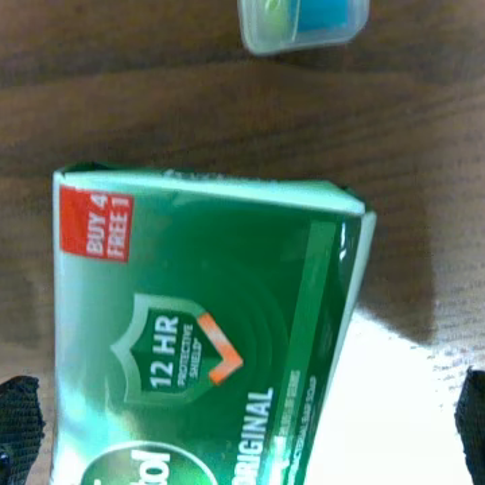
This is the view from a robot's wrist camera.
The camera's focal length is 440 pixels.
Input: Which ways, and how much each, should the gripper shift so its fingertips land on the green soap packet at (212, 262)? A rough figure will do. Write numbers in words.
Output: left zero centimetres, then up four centimetres, then back one centimetre
